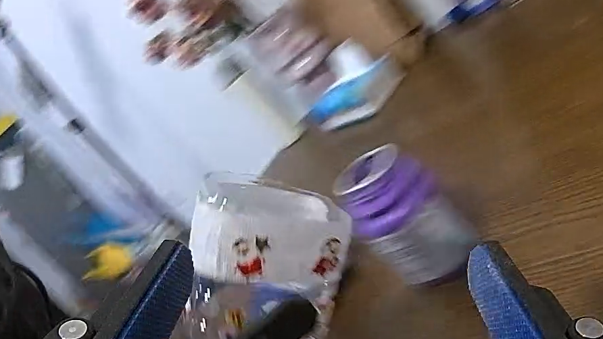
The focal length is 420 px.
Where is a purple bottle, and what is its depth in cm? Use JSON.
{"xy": [409, 225], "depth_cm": 26.3}
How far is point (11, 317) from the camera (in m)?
0.129
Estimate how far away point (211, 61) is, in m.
1.139
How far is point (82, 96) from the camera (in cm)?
167.3
